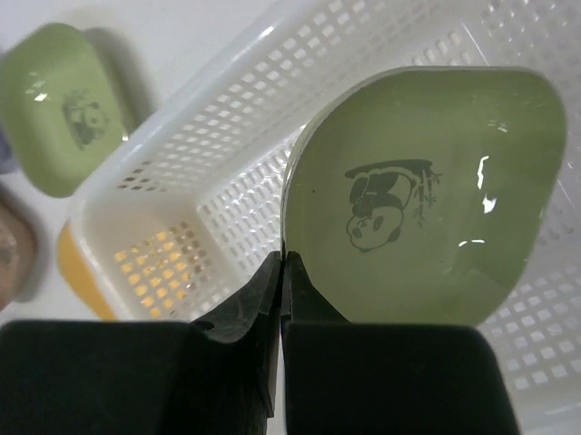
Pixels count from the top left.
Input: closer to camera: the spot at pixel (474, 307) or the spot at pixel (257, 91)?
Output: the spot at pixel (474, 307)
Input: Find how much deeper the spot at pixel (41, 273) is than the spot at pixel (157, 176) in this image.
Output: 16.1 cm
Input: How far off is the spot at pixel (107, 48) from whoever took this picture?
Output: 34.0 cm
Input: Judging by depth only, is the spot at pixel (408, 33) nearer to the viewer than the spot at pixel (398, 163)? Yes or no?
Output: no
